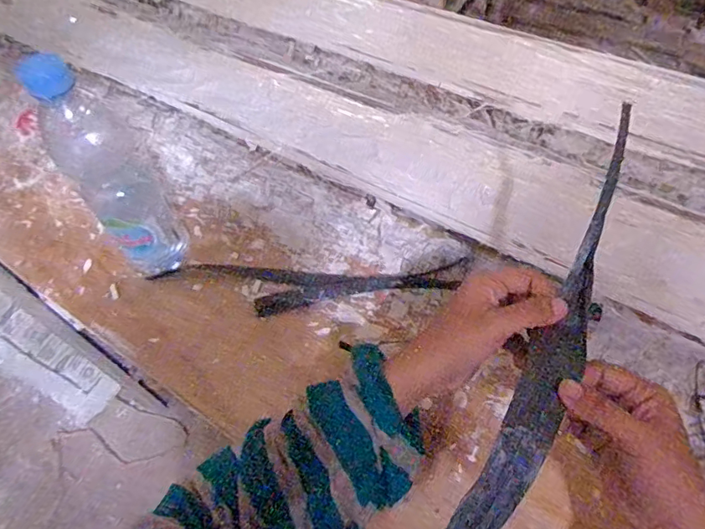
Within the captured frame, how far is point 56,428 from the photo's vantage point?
4.398ft

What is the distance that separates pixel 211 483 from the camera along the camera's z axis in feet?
1.21

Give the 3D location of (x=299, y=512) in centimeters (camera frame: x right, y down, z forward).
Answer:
(-4.0, 18.7, 36.7)

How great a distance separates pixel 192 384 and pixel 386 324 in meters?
0.20

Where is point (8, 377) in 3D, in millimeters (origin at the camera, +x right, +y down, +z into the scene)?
(-1014, 335, 1442)

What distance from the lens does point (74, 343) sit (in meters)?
1.45

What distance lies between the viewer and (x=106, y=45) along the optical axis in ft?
2.37

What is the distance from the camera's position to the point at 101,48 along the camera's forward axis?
72.0 centimetres

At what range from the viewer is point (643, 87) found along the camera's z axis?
1.852 ft

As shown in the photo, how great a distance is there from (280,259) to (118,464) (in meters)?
1.00

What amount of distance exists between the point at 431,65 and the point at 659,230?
35.3 centimetres

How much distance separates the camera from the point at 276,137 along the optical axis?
57.6 cm

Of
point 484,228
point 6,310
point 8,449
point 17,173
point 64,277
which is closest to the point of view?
point 484,228

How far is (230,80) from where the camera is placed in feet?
2.07

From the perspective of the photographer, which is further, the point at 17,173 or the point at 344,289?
the point at 17,173

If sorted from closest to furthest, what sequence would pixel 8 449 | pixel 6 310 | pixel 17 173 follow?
pixel 17 173
pixel 8 449
pixel 6 310

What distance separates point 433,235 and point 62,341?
1341 mm

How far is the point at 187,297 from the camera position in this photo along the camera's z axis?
0.52 metres

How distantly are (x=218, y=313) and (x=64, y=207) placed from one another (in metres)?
0.26

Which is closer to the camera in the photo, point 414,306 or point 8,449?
point 414,306

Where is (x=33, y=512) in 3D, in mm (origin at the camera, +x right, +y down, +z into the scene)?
(-794, 619, 1218)

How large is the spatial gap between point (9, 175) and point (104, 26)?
276mm

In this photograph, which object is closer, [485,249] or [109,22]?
[485,249]
